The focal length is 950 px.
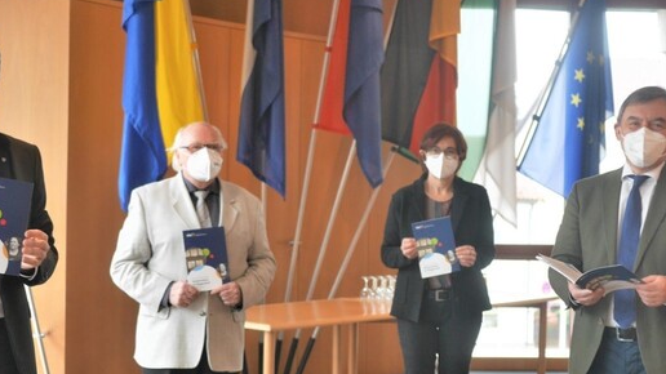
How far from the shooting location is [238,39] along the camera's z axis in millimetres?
6481

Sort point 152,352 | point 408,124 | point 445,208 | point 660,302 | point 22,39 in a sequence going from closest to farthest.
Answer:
point 660,302 < point 152,352 < point 445,208 < point 22,39 < point 408,124

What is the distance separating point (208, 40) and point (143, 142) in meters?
1.42

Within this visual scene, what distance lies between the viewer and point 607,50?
7453mm

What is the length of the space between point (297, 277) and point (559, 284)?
12.8 feet

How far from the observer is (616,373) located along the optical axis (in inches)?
113

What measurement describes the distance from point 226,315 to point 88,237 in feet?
7.11

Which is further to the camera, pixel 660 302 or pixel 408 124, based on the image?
pixel 408 124

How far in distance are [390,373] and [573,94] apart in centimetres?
255

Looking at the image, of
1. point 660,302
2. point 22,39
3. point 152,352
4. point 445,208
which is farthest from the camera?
point 22,39

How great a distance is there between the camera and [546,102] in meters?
7.20

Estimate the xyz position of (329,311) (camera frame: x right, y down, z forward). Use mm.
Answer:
(-20, 740, 5687)

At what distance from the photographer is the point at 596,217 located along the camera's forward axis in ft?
9.87

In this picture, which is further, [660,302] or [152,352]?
[152,352]

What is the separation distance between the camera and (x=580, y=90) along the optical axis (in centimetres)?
731

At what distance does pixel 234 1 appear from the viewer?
7181 mm

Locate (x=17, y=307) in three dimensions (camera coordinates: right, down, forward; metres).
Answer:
(-0.76, 0.29, 2.27)

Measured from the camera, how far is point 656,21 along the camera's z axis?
7946mm

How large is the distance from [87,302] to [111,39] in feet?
5.07

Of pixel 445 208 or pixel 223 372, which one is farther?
pixel 445 208

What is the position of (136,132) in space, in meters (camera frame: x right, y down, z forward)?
(-1.05, -0.29, 5.04)

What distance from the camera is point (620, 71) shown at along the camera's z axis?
8001 mm

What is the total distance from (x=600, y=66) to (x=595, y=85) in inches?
6.3
